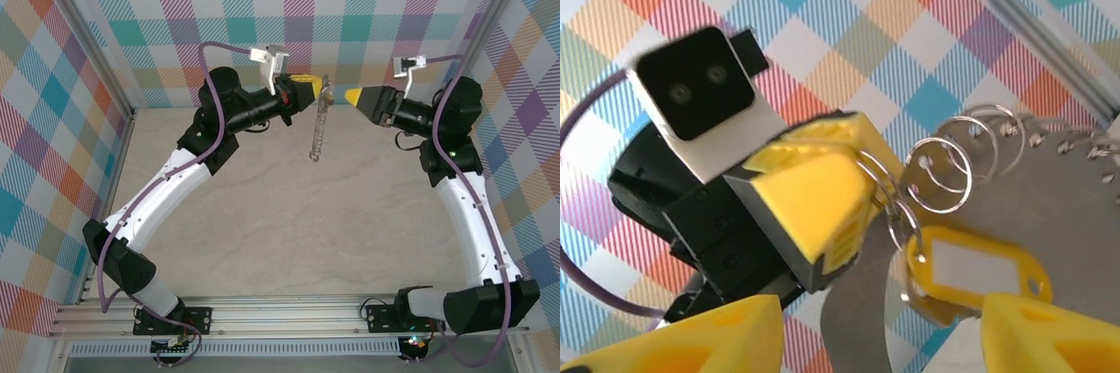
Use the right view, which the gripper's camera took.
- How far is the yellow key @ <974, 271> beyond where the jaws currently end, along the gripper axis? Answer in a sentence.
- Depth-wise, along the approach, the yellow key @ <974, 271> lies in front of the fingers by 4.3 cm.
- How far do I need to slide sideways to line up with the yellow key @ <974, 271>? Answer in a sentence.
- The off-center distance of the yellow key @ <974, 271> from the gripper centerline is 3.1 cm to the right.
